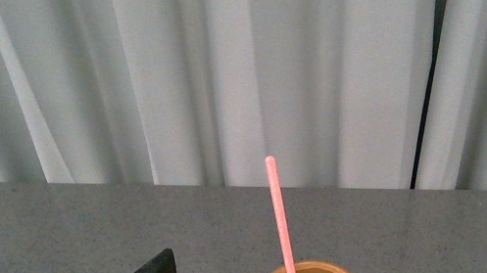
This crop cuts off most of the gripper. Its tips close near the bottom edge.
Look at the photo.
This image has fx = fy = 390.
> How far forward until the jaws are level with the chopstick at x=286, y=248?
16.0 cm
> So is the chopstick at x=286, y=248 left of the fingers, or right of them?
left
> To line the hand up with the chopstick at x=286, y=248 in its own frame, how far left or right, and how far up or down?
1.6 cm to the left, 13.4 cm down
